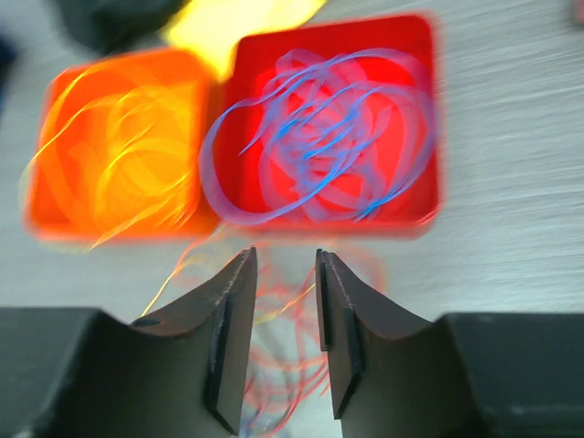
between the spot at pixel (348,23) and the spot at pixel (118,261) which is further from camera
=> the spot at pixel (118,261)
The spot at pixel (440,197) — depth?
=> 26 centimetres
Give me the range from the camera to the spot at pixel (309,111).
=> 36 centimetres
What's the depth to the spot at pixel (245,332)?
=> 11 centimetres
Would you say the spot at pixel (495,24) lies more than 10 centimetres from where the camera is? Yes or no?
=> yes
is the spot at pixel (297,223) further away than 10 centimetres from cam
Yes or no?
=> yes
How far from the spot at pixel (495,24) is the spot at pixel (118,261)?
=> 45 centimetres
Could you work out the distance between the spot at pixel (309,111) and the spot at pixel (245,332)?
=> 29 centimetres
